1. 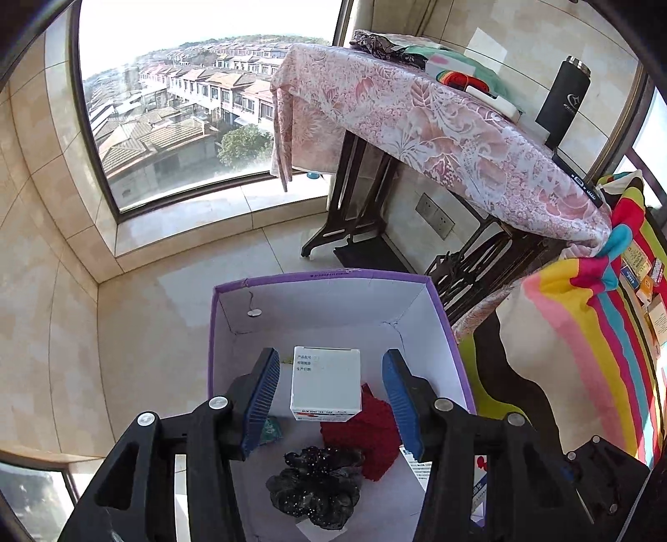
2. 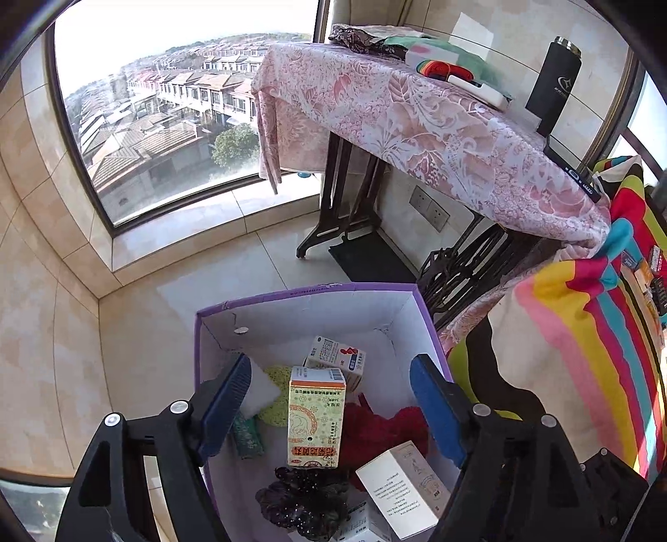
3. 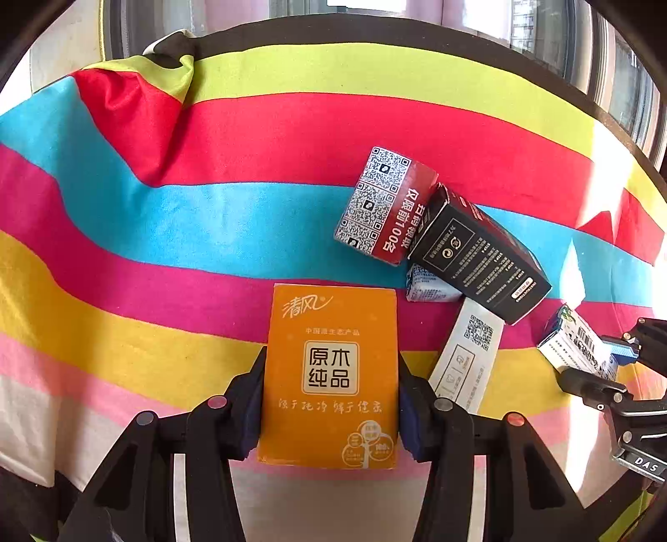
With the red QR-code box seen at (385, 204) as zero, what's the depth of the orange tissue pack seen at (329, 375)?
-3.4 centimetres.

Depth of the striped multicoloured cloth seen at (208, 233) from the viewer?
15.3 centimetres.

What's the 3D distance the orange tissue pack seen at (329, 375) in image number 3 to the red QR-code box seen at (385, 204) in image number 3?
8.6 centimetres.

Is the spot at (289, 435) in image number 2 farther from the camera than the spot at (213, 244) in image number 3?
Yes.

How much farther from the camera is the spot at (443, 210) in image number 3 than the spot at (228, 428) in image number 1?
4.3 centimetres.

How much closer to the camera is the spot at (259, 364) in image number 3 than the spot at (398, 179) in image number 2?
78.4 centimetres.

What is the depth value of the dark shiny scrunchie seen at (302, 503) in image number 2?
19.0 centimetres.

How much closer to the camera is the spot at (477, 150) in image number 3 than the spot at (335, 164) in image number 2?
56.0 centimetres.

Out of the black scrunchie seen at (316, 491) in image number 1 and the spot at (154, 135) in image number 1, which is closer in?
The black scrunchie seen at (316, 491) in image number 1.

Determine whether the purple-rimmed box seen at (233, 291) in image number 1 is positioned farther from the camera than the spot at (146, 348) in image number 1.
No.

